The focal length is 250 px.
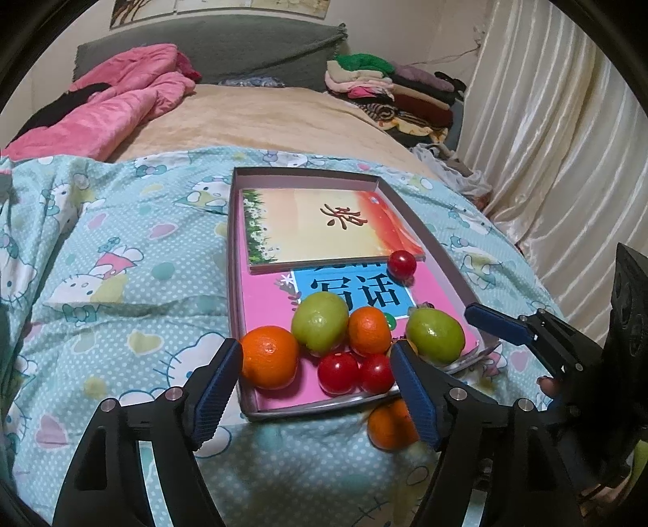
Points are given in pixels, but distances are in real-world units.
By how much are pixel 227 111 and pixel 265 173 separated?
0.571 m

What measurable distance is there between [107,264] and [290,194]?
0.234 metres

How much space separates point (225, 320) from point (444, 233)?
0.317 m

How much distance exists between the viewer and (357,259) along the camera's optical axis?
0.254 metres

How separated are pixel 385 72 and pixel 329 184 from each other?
1534mm

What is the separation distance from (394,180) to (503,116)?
1512 mm

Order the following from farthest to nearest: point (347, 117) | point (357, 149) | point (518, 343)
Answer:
1. point (347, 117)
2. point (357, 149)
3. point (518, 343)

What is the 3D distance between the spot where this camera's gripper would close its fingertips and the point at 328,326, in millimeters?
30

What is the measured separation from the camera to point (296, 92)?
1179 mm

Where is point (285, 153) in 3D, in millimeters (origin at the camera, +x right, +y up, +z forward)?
(-58, 215, 396)

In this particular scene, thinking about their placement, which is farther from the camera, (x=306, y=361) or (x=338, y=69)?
(x=338, y=69)

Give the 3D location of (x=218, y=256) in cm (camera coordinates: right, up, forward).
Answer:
(-9.3, 2.0, 21.9)

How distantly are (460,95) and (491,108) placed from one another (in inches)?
10.84

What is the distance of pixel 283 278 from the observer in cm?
22.5

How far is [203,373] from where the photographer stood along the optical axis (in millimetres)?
85

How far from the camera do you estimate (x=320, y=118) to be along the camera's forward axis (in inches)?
28.18

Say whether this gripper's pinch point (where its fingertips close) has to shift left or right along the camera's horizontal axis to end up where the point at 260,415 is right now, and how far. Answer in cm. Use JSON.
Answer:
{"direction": "left", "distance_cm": 3.1}

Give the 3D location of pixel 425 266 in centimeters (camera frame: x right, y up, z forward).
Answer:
(12.8, 1.3, 28.0)

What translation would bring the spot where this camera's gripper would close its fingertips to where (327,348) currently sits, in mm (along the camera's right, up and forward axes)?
(6, -12, 29)

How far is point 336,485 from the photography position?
122mm

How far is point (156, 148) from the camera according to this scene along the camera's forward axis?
1.248 feet

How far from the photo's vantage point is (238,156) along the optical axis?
0.368 m

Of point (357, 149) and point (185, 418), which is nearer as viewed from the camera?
point (185, 418)

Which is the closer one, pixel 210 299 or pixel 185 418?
pixel 185 418

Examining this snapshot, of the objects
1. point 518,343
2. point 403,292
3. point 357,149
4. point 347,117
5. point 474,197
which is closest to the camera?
point 518,343

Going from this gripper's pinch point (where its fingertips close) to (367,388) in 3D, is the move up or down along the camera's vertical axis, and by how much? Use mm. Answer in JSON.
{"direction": "down", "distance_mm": 38}

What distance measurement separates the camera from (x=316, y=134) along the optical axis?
57.9 centimetres
